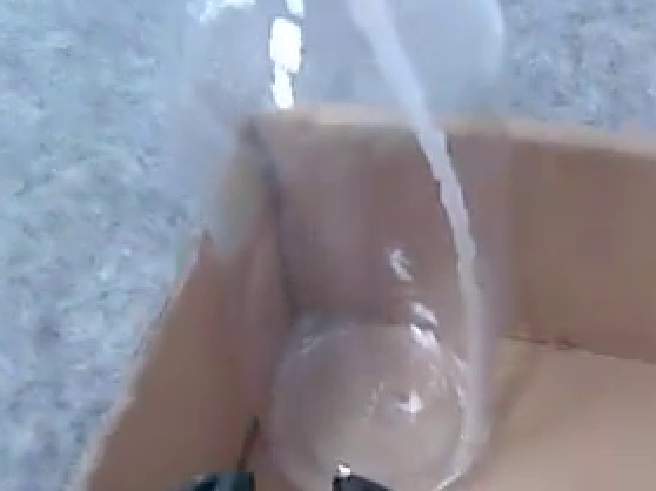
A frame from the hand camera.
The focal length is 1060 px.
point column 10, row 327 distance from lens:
22.5 cm
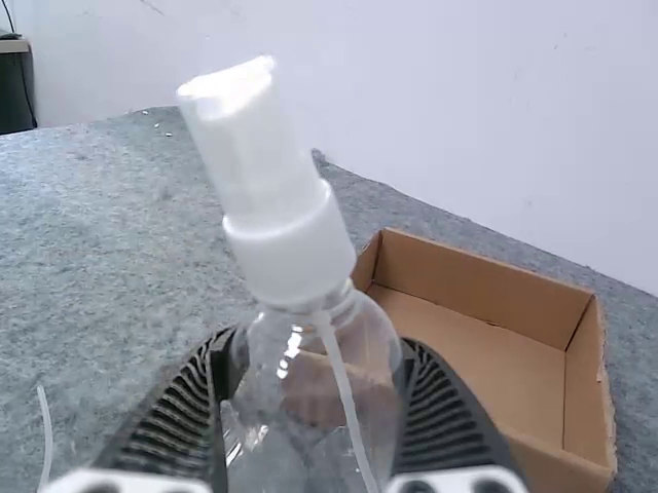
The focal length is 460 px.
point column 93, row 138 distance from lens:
59.5 cm
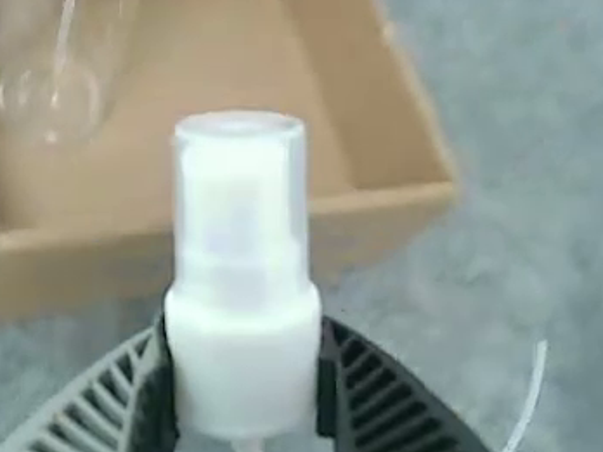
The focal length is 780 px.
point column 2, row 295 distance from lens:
22.2 cm
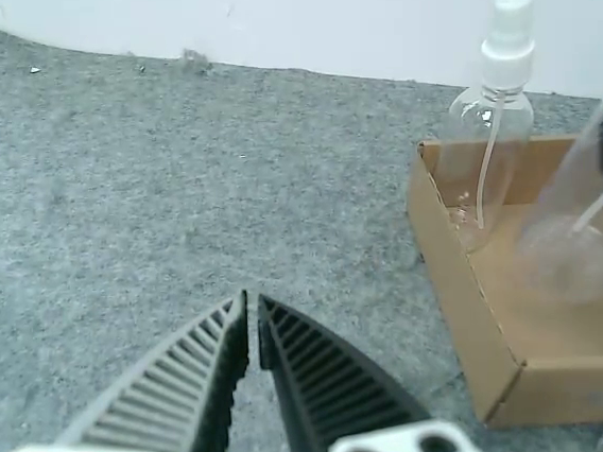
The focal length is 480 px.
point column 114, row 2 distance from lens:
54.4 cm
